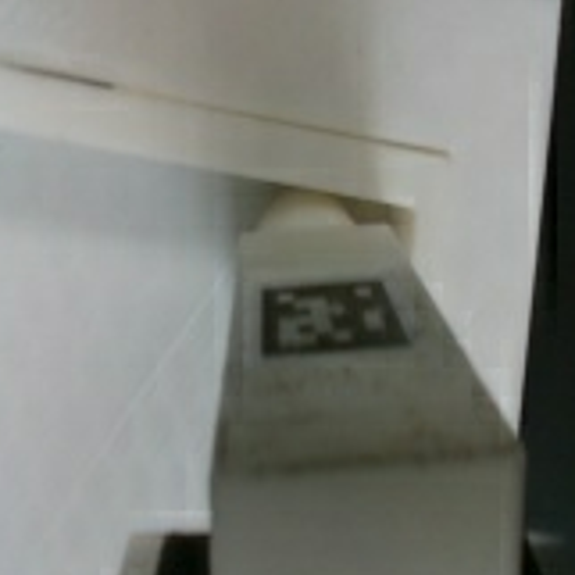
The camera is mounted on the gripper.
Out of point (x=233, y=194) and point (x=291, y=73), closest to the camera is point (x=291, y=73).
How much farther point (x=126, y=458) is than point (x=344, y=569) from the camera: 86 millimeters.
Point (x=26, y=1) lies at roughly 107 millimeters from the camera.
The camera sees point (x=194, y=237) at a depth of 140 millimeters.
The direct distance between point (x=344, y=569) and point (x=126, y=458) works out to 98 millimeters.
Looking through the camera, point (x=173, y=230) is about 139 millimeters away.
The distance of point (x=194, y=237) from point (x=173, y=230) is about 5 millimeters.
